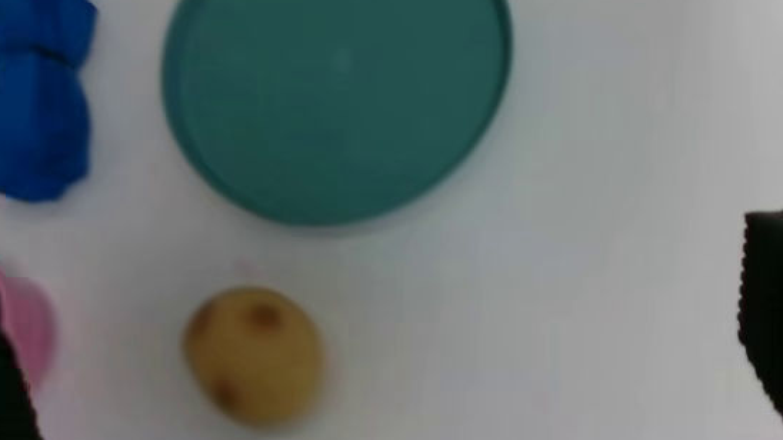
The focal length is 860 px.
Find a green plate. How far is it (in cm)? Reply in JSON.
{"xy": [337, 57], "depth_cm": 53.9}
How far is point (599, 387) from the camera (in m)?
0.424
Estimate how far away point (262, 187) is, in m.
0.510
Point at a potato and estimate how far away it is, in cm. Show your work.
Position in the image: (252, 357)
Endpoints: (217, 295), (299, 417)
Size in pixels = sqrt((299 - 217)**2 + (417 - 295)**2) = 147 px
Physical size ~ 7.5 cm
Depth = focal length * physical size / size in pixels = 860 * 7.5 / 147 = 43.9 cm
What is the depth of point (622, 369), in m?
0.426
